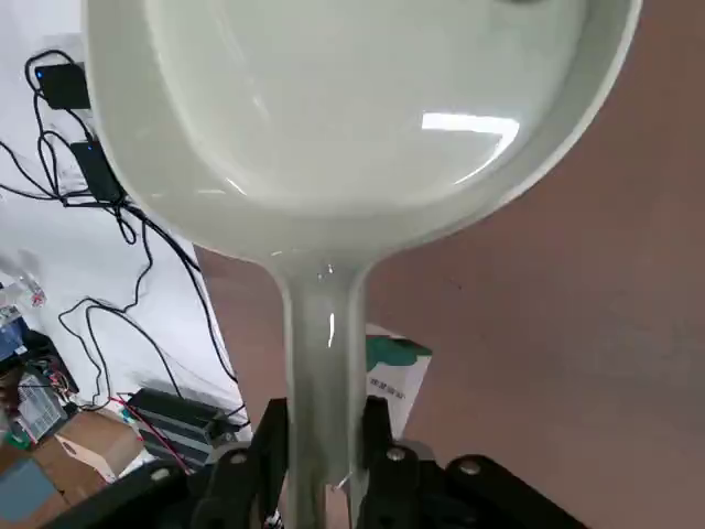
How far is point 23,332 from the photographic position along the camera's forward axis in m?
1.015

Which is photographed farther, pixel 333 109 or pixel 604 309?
pixel 604 309

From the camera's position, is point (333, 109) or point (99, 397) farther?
point (99, 397)

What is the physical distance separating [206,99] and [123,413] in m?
1.061

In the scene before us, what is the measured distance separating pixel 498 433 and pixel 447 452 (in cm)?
9.3

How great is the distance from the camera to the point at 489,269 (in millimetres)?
435

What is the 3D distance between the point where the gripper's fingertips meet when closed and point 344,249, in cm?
6.3

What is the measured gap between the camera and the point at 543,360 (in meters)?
0.460

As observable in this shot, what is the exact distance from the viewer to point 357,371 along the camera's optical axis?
14.6 cm

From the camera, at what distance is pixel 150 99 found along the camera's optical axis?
19.4 centimetres

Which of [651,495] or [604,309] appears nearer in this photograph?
[604,309]

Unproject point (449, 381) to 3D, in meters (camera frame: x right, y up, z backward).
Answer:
(0.120, -0.145, -0.534)

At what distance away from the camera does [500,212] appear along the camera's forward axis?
0.401m

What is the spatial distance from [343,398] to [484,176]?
11.1 cm

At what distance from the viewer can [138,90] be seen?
0.622ft

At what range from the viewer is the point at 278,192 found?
207 mm

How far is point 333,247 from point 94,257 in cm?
73.8

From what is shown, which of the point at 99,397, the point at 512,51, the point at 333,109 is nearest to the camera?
the point at 512,51

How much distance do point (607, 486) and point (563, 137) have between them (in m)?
0.529

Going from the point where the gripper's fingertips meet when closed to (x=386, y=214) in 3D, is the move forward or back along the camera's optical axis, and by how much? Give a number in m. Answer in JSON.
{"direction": "forward", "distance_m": 0.039}

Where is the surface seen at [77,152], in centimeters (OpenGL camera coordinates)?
(-38.1, 15.7, -58.3)

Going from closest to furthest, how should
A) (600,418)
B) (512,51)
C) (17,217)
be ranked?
(512,51) < (600,418) < (17,217)

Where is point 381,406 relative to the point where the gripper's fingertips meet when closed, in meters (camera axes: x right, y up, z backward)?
(0.018, 0.009, 0.017)

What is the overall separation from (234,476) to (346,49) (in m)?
0.182

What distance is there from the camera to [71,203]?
0.689 meters

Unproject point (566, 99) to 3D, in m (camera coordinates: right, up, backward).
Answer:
(0.082, 0.064, -0.163)

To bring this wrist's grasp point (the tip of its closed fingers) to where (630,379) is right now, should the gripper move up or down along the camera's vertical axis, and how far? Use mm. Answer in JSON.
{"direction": "down", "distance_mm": 60}
